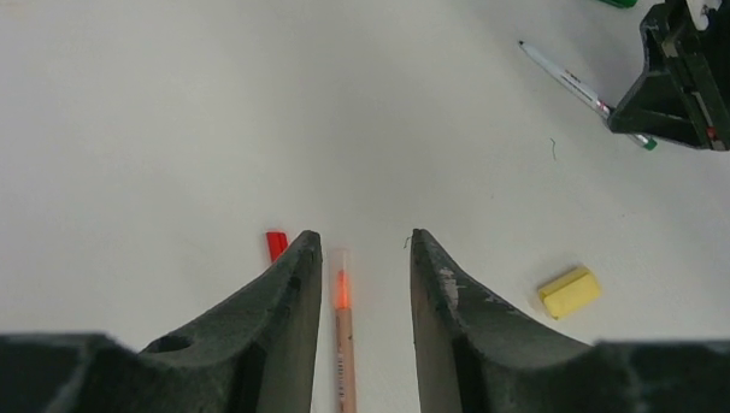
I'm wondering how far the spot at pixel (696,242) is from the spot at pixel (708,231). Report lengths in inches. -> Approximately 0.6 in.
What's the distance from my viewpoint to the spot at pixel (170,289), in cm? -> The depth is 35.2 cm.
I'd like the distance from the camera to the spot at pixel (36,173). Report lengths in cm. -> I'd say 35.9 cm.
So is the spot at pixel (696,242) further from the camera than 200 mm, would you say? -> yes
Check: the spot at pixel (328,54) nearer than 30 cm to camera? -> no
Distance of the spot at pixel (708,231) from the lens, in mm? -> That's 392 mm.
